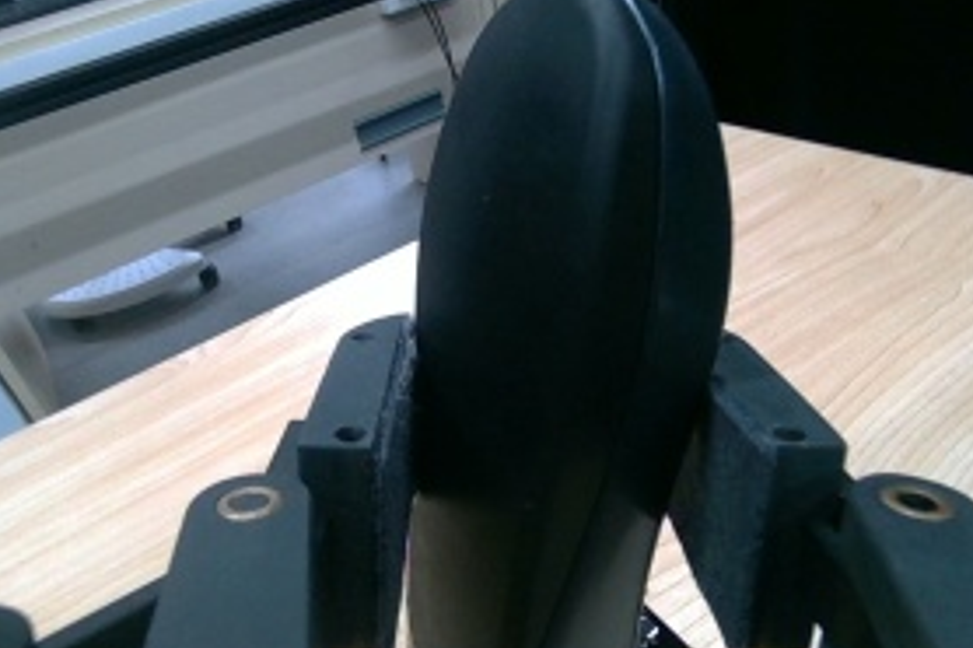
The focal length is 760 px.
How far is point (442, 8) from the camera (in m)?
1.53
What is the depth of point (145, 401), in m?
0.51
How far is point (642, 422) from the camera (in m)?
0.08
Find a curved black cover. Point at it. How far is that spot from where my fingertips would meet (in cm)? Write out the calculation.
Where the fingertips would meet: at (521, 385), depth ≈ 11.4 cm
Curved black cover: at (575, 208), depth ≈ 7.7 cm
Ahead = object depth - fingertip depth = 7.7 - 11.4 = -3.7 cm
Right of the fingertips ≈ 0.3 cm
Down from the fingertips ≈ -2.0 cm
Straight-line distance = sqrt(ahead^2 + right^2 + down^2) = sqrt((-3.7)^2 + 0.3^2 + (-2.0)^2) = 4.2 cm
